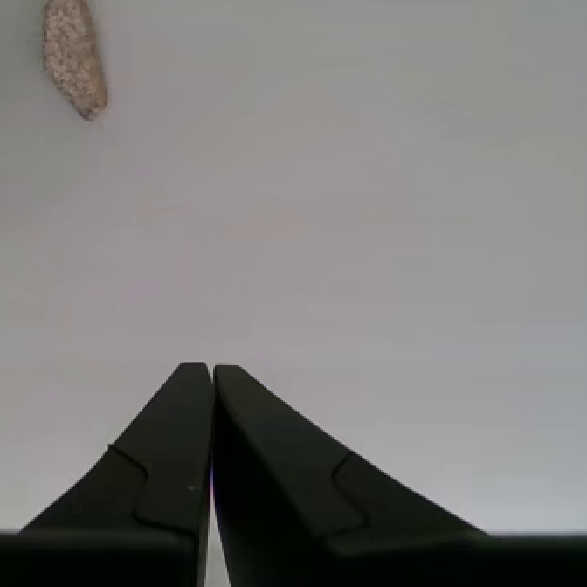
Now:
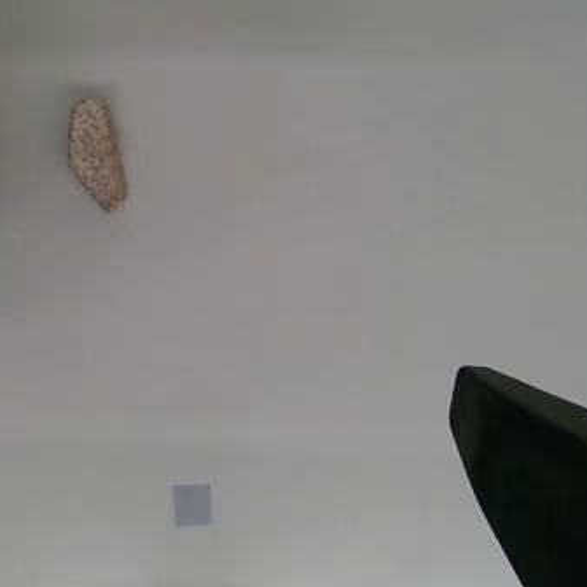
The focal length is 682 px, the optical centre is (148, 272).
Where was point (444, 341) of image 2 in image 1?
[444, 252]
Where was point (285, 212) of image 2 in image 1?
[278, 117]
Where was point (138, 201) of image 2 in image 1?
[121, 108]
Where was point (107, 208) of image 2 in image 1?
[87, 116]
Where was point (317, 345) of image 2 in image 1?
[310, 258]
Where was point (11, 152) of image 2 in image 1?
out of view
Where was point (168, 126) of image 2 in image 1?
[151, 25]
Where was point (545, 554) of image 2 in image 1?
on the gripper
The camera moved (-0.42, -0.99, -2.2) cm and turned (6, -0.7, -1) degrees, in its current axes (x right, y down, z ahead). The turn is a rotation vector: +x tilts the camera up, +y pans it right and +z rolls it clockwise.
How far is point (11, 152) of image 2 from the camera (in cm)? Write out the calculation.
Same point in image 1: out of view, so can't triangulate
Depth ≈ 43.8 cm
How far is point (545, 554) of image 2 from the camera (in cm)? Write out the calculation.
Same point in image 1: it moves with the camera, so can't triangulate
Depth ≈ 8.4 cm
